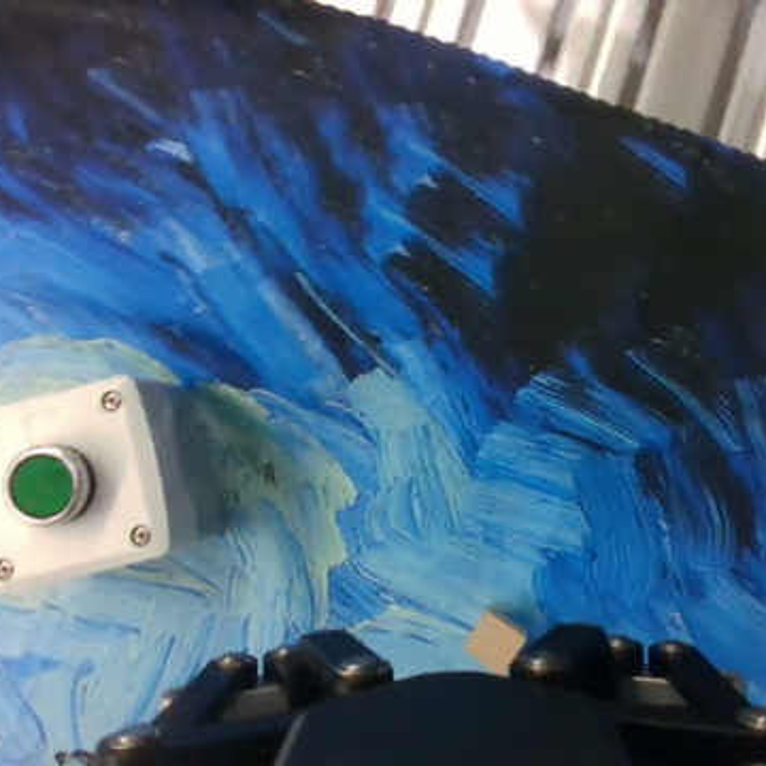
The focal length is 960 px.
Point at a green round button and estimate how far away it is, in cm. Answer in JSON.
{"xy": [43, 488], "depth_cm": 33.6}
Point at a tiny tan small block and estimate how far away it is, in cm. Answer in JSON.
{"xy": [496, 639], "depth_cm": 39.3}
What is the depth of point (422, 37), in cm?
42.8
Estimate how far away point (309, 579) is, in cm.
40.8
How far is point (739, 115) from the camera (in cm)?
42.1
